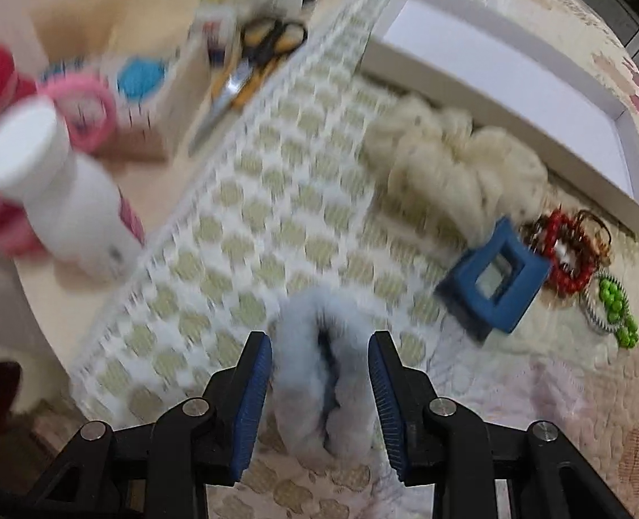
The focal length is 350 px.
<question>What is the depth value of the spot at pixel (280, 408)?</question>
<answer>About 13.4 cm from the camera.</answer>
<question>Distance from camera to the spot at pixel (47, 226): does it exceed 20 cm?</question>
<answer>No</answer>
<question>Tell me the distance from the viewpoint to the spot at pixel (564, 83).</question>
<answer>That's 32.1 cm.</answer>
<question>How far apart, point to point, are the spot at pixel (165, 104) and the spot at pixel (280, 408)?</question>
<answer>Approximately 17.9 cm.</answer>
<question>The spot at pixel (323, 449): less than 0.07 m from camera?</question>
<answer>No</answer>
